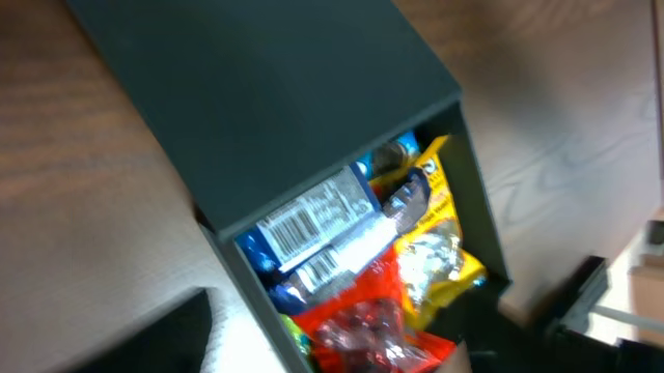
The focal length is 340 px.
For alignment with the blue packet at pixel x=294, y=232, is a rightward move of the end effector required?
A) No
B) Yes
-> A
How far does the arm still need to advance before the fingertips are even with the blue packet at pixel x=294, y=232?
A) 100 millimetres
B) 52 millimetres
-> A
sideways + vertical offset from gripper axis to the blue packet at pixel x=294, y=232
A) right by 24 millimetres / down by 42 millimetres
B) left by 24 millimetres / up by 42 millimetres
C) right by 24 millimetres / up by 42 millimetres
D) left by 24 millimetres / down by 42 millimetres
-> D
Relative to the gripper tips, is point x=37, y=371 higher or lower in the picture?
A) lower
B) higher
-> A
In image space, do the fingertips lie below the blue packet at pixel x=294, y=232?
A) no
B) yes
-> B
